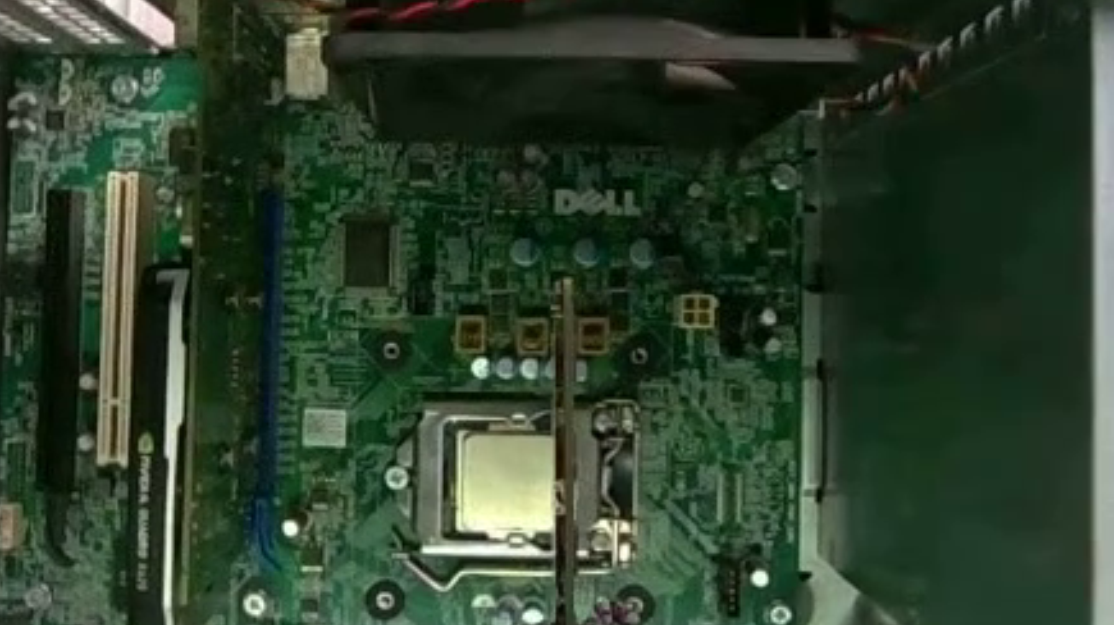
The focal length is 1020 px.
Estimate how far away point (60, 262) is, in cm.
30.3
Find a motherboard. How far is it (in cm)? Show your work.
Pixel: (285, 318)
Endpoints: (0, 411), (799, 424)
Size in pixels = √((799 − 0)² + (424 − 411)²) = 799 px
Physical size ≈ 24.4 cm
Distance = focal length × physical size / size in pixels = 1020 × 24.4 / 799 = 31.1 cm
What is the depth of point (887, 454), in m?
0.261
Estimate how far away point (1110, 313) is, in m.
0.168
